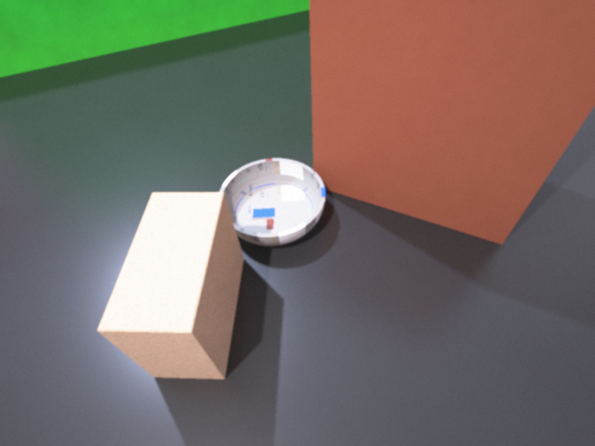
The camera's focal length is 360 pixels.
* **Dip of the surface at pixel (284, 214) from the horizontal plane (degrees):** 0
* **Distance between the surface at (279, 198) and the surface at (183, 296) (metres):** 0.171
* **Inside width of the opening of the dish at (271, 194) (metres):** 0.089
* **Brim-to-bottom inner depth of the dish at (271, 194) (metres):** 0.024
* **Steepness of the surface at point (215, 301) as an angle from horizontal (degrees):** 90
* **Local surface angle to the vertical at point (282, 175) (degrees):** 24
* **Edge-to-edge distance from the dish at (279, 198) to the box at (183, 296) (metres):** 0.008
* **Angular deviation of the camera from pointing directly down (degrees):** 39
